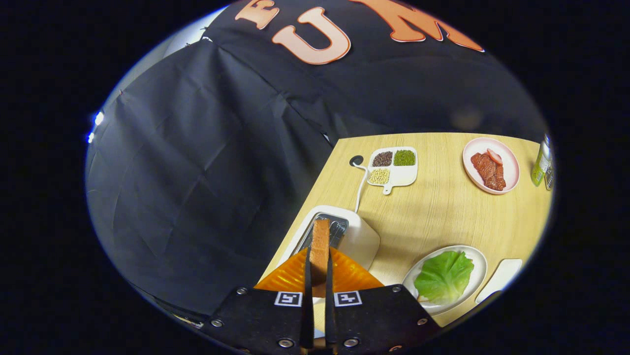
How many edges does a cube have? Twelve edges
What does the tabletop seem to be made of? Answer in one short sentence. The tabletop seems to be made of light-coloured wood.
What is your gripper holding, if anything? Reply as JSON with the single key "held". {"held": "slice of bread"}
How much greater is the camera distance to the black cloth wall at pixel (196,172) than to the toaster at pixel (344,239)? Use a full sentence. Subtracting the depth of the toaster at pixel (344,239) from that of the black cloth wall at pixel (196,172) gives 42.4 centimetres.
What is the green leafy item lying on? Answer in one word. Plate
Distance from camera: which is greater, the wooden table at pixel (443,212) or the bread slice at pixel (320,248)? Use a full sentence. For the wooden table at pixel (443,212) versus the bread slice at pixel (320,248), the deeper object is the wooden table.
